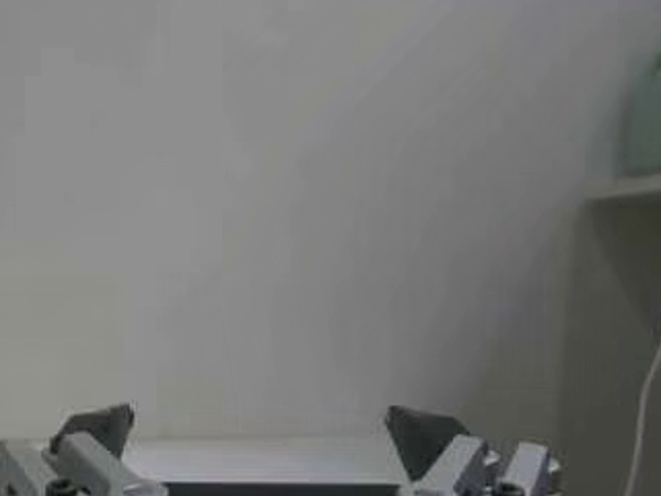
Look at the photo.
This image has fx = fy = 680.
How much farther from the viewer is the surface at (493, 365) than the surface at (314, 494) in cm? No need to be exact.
68 centimeters.
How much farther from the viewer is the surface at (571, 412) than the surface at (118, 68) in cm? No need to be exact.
18 centimeters.
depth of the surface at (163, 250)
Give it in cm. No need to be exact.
72 centimeters.
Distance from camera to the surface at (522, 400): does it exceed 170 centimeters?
No.
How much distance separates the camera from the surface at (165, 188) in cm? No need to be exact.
72 centimeters.
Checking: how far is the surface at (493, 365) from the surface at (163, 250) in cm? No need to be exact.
42 centimeters.
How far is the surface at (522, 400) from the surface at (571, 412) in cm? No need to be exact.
7 centimeters.
